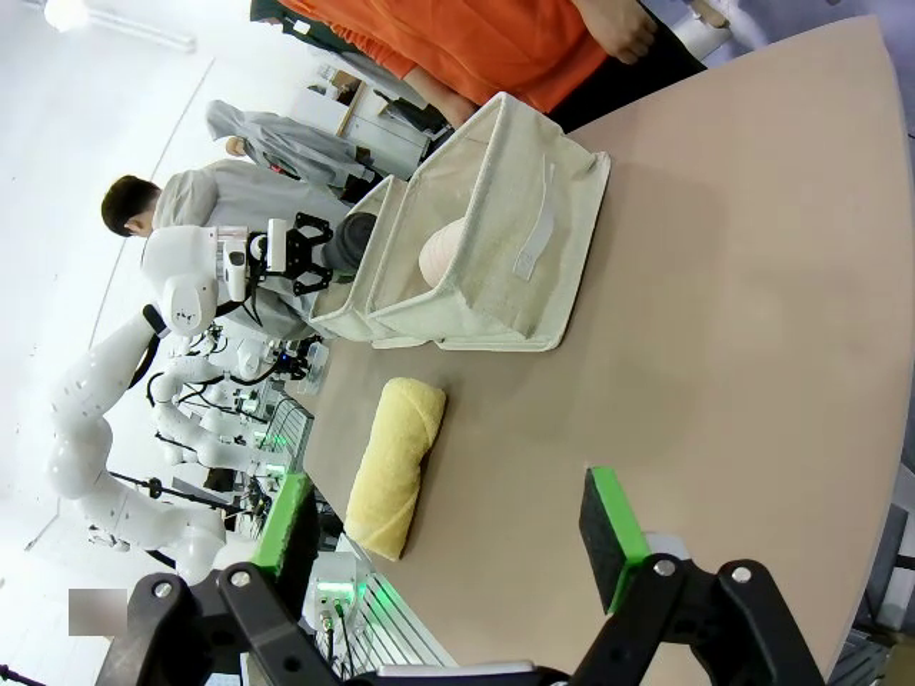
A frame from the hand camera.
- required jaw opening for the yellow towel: 3.0 in
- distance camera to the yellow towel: 23.5 in
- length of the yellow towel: 8.4 in
